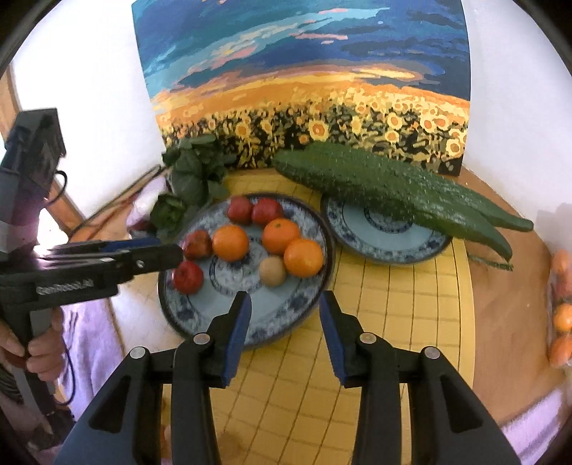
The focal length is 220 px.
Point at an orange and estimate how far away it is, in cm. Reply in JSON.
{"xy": [281, 231], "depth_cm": 18.9}
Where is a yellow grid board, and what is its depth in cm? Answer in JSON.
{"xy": [285, 409], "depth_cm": 12.3}
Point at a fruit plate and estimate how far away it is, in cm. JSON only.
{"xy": [382, 239], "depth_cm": 19.7}
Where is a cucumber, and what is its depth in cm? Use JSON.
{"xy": [338, 171], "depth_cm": 19.8}
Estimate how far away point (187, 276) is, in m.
0.178
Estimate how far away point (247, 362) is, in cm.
15.2
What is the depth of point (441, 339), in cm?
12.9
